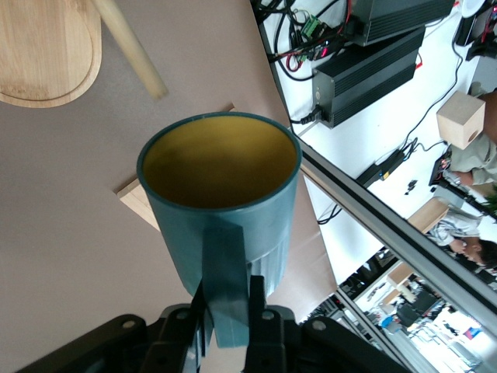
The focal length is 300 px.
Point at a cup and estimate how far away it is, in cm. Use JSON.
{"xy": [221, 179], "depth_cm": 19.2}
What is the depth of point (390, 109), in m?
0.816
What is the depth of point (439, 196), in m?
1.566
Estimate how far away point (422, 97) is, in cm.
87.5
